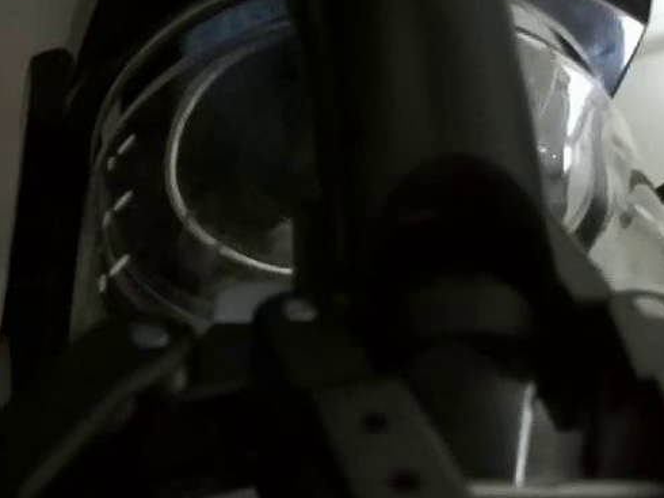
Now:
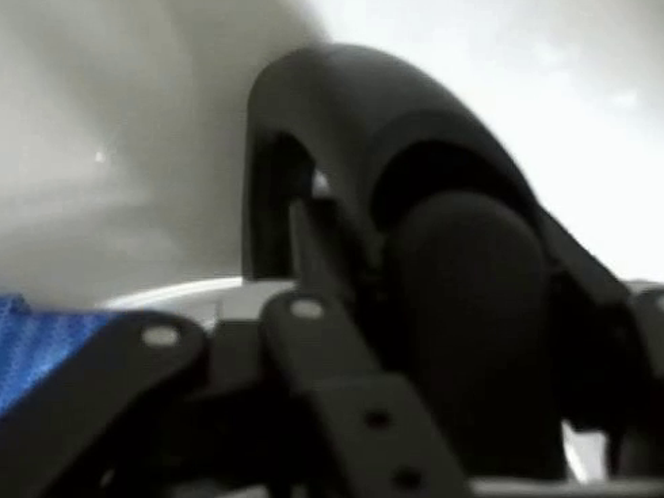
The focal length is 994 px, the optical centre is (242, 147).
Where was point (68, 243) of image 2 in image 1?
out of view
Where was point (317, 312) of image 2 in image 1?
on the gripper
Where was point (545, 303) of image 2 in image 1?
on the gripper
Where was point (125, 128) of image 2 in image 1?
out of view
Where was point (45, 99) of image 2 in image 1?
out of view
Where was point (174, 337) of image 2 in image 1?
on the gripper
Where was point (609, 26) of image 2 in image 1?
out of view
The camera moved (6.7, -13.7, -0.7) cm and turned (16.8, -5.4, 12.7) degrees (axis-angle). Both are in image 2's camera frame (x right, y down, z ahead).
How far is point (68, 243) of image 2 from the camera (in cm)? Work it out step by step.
In image 1: out of view, so can't triangulate
Estimated depth ≈ 25.2 cm
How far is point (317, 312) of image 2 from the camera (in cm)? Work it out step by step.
In image 1: it moves with the camera, so can't triangulate
Estimated depth ≈ 12.5 cm
